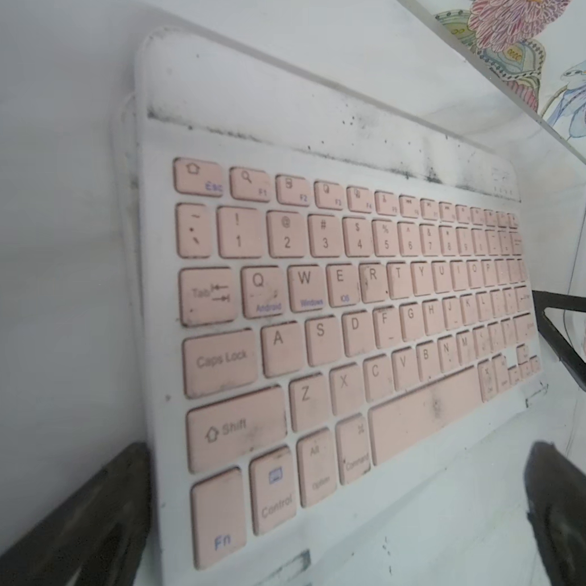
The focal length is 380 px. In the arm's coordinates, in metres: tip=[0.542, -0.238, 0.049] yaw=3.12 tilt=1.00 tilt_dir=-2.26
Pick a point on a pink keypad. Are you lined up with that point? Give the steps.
Pink keypad: pixel (349, 318)
Where the gripper would land if it went straight down: (278, 447)
Gap right in the image ≈ 0.029 m
Gap up in the image ≈ 0.038 m
Image right, in the arm's axes = (cos(yaw), sin(yaw)) = (cos(3.12), sin(3.12)) = (-1.000, 0.022)
Image up, in the arm's axes = (-sin(yaw), cos(yaw)) = (-0.022, -1.000)
Move = gap right · image right + gap up · image up = 0.029 · (-1.000, 0.022) + 0.038 · (-0.022, -1.000) = (-0.030, -0.037) m
New position = tip + move = (0.542, -0.238) + (-0.030, -0.037) = (0.512, -0.275) m
Distance to move = √((-0.030)² + (-0.037)²) = 0.048 m
Lined up (within 0.02 m)? 0.048 ≥ 0.02, so no
